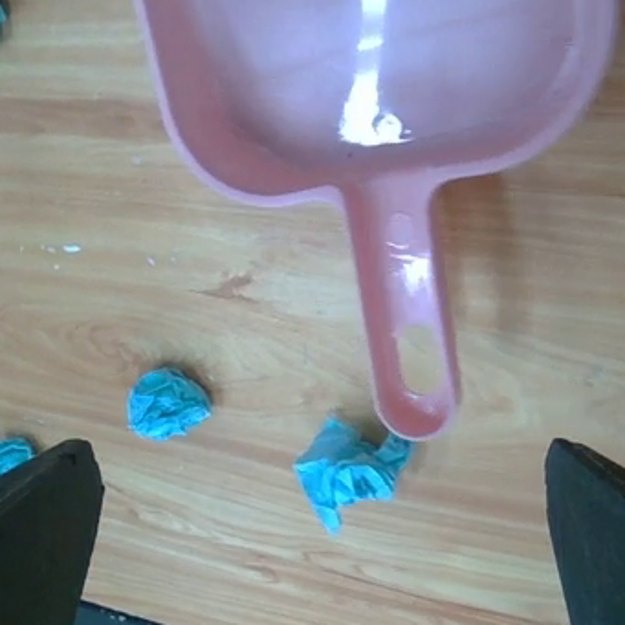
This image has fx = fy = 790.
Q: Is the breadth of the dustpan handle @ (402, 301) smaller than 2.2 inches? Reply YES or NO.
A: YES
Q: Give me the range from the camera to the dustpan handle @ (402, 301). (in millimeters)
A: Depth: 244 millimeters.
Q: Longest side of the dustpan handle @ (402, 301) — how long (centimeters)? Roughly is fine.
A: close to 8 centimeters
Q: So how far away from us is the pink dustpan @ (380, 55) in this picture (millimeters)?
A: It's 247 millimeters away.
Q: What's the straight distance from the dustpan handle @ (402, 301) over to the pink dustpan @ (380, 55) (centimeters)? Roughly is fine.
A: The distance is about 8 centimeters.
